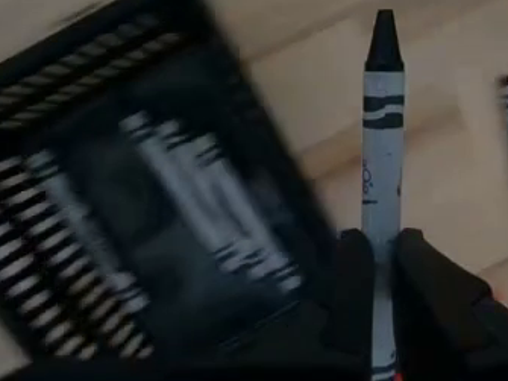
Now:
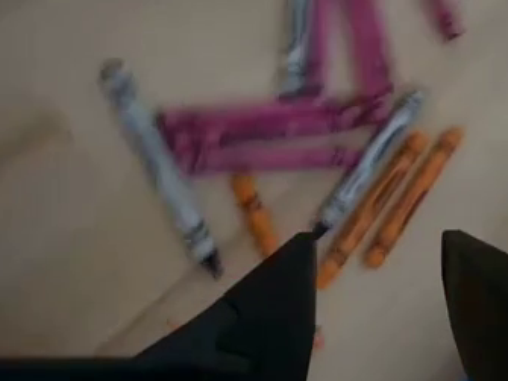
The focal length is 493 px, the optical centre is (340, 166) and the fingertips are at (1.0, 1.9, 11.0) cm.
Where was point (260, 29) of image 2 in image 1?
out of view
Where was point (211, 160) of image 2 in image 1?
out of view
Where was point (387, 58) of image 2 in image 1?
out of view
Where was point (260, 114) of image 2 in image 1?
out of view
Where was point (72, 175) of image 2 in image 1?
[460, 159]
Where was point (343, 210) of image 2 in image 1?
out of view
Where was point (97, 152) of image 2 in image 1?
[482, 144]
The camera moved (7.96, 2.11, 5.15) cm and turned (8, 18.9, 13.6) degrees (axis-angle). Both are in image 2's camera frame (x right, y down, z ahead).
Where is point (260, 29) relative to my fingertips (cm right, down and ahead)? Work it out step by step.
Same point in image 1: out of view, so can't triangulate
Estimated depth ~ 21.2 cm
Right of the camera = (x - centre x) * depth / focal length = (260 - 340) * 21.2 / 493 = -3.4 cm
Down from the camera = (y - centre y) * depth / focal length = (29 - 166) * 21.2 / 493 = -5.9 cm
From the fingertips = (right, down, depth) - fingertips = (-3.4, -5.9, 21.2) - (1.0, 1.9, 11.0) = (-4.4, -7.8, 10.2) cm
If I closed now, would that point be between the fingertips? no
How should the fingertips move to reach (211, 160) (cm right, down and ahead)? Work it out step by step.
Same point in image 1: out of view, so can't triangulate
Estimated depth ~ 19.7 cm
Right of the camera = (x - centre x) * depth / focal length = (211 - 340) * 19.7 / 493 = -5.2 cm
Down from the camera = (y - centre y) * depth / focal length = (160 - 166) * 19.7 / 493 = -0.2 cm
From the fingertips = (right, down, depth) - fingertips = (-5.2, -0.2, 19.7) - (1.0, 1.9, 11.0) = (-6.2, -2.1, 8.7) cm
If I closed now, would that point be between the fingertips? no
